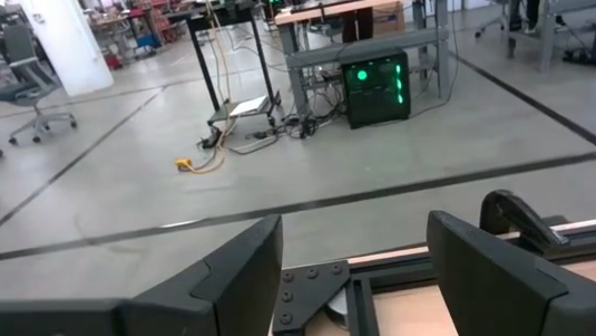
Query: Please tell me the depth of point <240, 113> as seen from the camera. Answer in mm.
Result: about 3070 mm
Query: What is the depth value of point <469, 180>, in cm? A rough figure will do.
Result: about 178 cm
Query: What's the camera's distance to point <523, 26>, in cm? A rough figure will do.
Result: about 315 cm
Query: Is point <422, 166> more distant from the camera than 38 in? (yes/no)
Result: yes
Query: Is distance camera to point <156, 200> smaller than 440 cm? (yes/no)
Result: yes
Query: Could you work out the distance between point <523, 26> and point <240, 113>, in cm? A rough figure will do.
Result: about 268 cm
